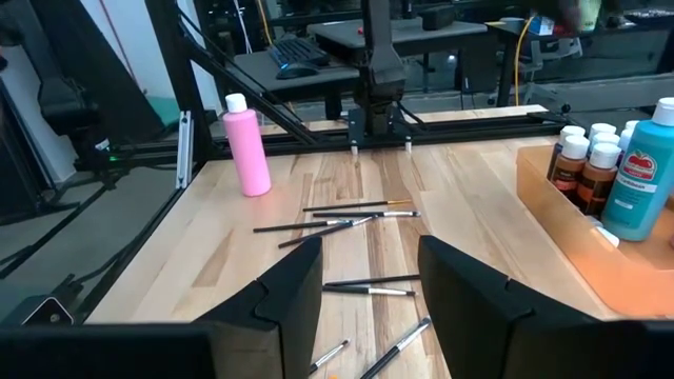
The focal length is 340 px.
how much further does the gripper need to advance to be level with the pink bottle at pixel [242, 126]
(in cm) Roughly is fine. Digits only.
41
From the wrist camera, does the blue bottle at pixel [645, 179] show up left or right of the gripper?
right
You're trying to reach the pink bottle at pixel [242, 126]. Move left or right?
left
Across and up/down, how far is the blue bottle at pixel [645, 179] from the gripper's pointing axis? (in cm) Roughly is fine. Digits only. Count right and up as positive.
32, -6
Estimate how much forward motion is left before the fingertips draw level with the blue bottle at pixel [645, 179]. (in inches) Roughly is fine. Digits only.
10
